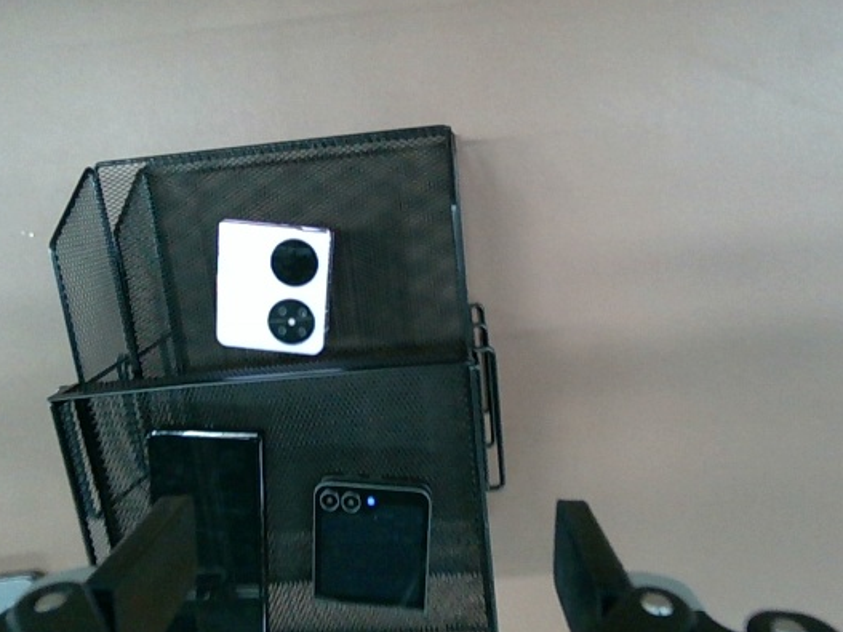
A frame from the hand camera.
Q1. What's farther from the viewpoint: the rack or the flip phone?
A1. rack

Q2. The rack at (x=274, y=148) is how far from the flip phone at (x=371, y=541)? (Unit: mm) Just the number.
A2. 286

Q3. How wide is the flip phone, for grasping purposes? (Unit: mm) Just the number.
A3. 71

